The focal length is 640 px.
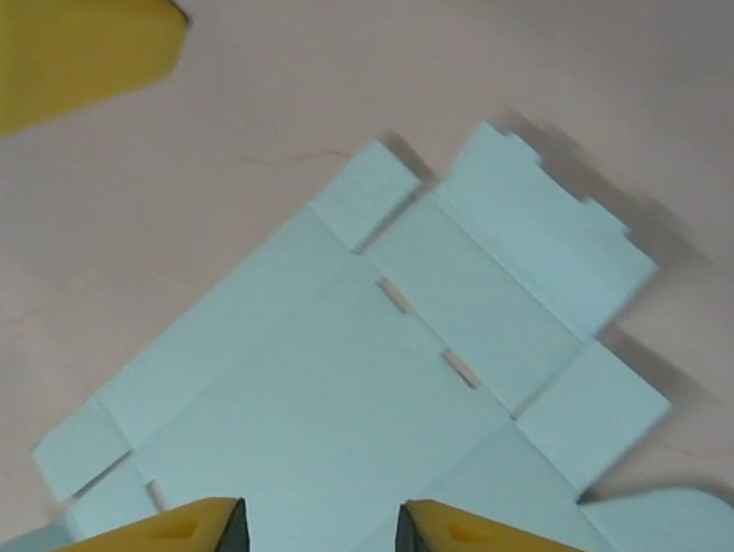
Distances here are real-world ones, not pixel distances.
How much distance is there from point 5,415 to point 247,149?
0.196 metres

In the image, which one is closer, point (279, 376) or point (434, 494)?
point (434, 494)

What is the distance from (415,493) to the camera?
25.4 centimetres

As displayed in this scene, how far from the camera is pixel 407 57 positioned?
1.093 feet

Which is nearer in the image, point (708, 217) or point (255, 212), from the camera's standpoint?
point (708, 217)

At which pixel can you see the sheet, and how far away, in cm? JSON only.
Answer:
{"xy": [333, 383], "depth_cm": 28.1}

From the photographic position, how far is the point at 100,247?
1.142 ft

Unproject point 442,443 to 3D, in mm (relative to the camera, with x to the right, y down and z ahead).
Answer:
(30, 68, 258)

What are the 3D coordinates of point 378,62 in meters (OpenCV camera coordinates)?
(0.005, -0.112, 0.338)

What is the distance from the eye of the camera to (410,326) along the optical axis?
28.0 centimetres

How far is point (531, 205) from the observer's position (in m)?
0.285

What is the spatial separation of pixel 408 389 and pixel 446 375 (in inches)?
0.66

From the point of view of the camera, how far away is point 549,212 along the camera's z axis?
28.2cm

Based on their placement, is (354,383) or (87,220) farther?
(87,220)

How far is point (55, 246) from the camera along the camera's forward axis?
359 mm

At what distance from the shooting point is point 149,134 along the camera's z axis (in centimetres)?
36.8

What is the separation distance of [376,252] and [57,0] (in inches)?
8.46

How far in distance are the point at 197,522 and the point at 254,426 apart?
0.210m
